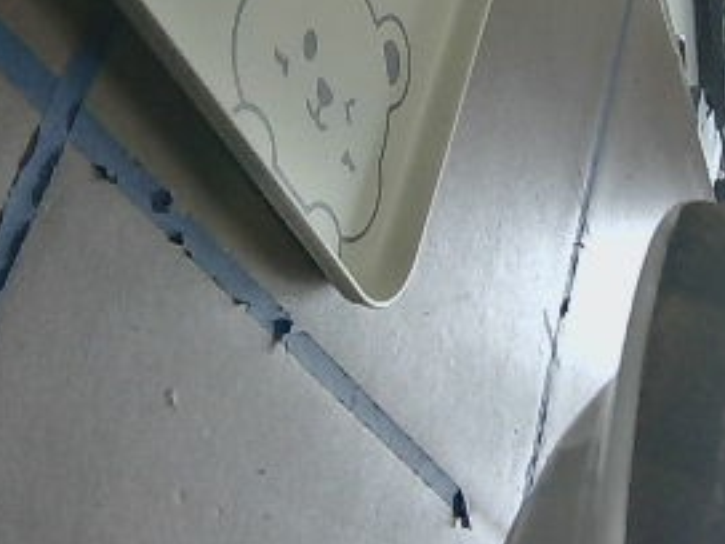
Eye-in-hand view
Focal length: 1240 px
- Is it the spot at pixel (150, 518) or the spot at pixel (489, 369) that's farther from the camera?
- The spot at pixel (489, 369).
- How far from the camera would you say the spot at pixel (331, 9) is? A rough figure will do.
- 16 in.
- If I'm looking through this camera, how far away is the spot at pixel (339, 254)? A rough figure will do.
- 17 in.
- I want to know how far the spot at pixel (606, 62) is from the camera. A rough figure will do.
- 28 in.
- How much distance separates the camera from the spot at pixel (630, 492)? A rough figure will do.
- 6 in.
